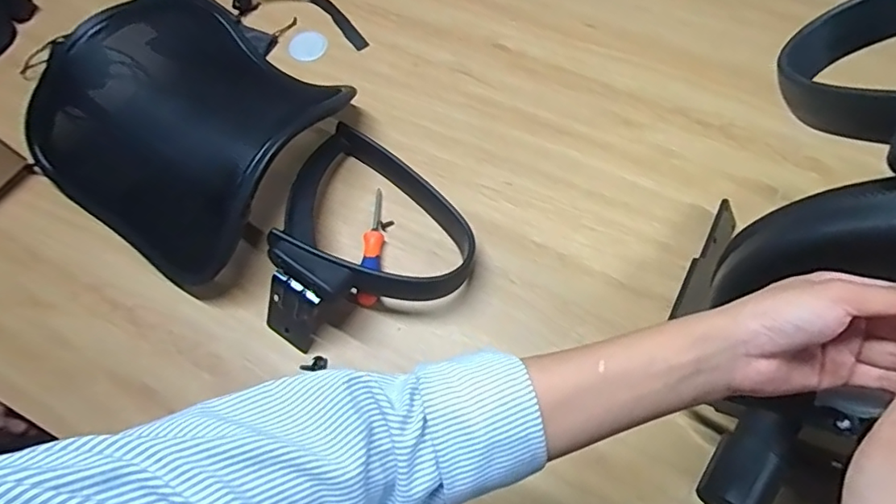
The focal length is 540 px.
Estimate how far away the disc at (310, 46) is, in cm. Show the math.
Endpoints: (287, 46), (327, 46)
Real size ≈ 7.1 cm
Apparent size = 327 - 287 = 40 px
Distance from the camera = focal length · real size / apparent size = 540 · 7.1 / 40 = 95.8 cm
